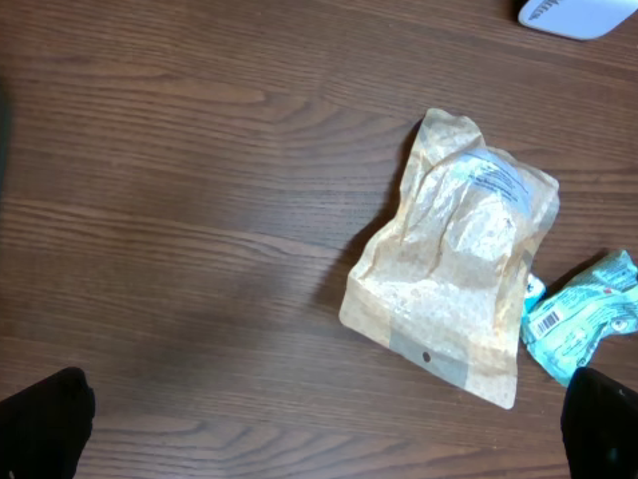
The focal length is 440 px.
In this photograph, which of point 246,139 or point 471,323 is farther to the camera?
point 246,139

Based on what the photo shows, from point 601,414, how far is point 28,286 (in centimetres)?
39.0

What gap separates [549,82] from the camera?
0.418 metres

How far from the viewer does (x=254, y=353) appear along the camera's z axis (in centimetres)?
37.0

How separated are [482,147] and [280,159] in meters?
0.176

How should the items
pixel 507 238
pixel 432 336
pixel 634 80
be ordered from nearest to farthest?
pixel 432 336 → pixel 507 238 → pixel 634 80

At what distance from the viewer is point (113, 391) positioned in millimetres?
352

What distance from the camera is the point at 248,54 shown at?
37.5cm

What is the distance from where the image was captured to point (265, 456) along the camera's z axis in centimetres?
37.0

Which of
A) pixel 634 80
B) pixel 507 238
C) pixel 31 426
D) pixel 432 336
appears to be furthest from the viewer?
pixel 634 80

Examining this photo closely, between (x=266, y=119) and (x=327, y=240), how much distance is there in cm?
11.7

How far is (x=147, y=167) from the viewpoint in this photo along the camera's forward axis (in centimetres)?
36.0

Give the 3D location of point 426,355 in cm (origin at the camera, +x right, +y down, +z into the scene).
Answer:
(7.9, 8.6, 32.5)

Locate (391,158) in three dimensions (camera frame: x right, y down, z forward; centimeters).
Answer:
(6.4, -7.3, 39.2)

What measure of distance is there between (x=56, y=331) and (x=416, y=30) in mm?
407

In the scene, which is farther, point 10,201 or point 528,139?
point 528,139

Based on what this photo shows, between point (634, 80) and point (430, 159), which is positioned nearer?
point (430, 159)

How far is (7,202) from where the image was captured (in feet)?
1.122

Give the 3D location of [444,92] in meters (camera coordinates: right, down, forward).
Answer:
(0.115, -0.134, 0.402)

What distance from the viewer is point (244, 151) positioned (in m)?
0.372

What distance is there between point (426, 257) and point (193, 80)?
244 millimetres

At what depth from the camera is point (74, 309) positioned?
34.8 centimetres

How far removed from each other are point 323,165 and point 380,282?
11.7 cm
